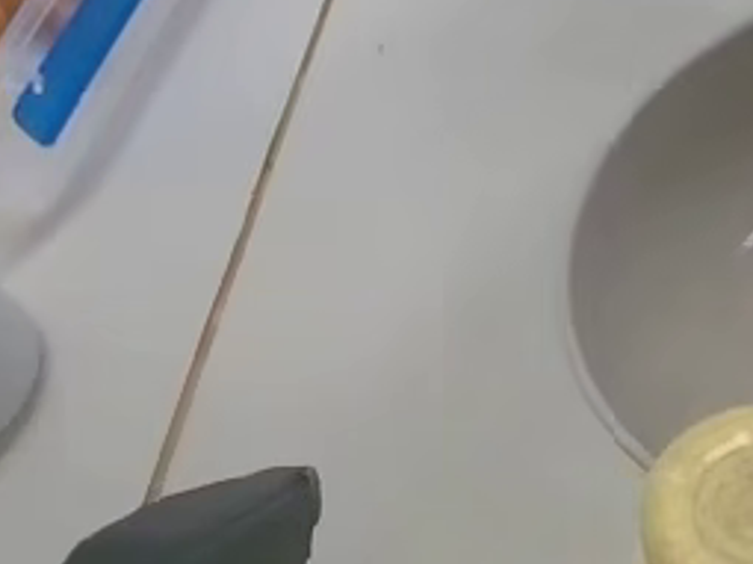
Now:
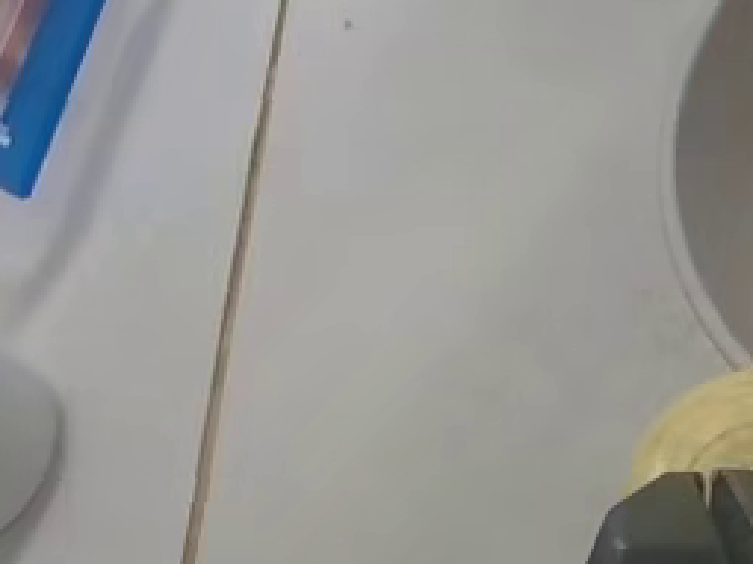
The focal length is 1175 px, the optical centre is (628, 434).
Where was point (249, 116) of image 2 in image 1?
[274, 106]
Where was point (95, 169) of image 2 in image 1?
[118, 129]
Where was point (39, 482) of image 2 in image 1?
[11, 416]
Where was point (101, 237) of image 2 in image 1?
[112, 194]
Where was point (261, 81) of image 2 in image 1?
[291, 75]
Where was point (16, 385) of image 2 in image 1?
[6, 319]
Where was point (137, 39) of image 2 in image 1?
[179, 14]
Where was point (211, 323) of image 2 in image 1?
[203, 294]
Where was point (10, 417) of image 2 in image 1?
out of view
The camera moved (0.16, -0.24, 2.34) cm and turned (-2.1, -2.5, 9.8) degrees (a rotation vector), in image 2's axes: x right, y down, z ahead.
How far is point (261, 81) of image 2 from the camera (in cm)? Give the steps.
In image 1: (291, 75)
Lens distortion: small
Without the rotation = (291, 75) rotated by (2.1, 2.5, -9.8) degrees = (283, 91)
Shift in x = 283 - 261 = 22 px
Pixels from centre = 283 - 628 = -345 px
Depth = (focal length * move right - pixels from centre * move ahead) / shift = (1175 * 0.16 - (-345) * 2.34) / 22 = (188 - (-807.3)) / 22 = 995.3 / 22 = 45.2 cm
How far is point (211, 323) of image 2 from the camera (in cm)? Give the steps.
In image 1: (203, 294)
Lens distortion: small
Without the rotation = (203, 294) rotated by (2.1, 2.5, -9.8) degrees = (237, 322)
Shift in x = 237 - 211 = 26 px
Pixels from centre = 237 - 628 = -391 px
Depth = (focal length * move right - pixels from centre * move ahead) / shift = (1175 * 0.16 - (-391) * 2.34) / 26 = (188 - (-914.94)) / 26 = 1102.94 / 26 = 42.4 cm
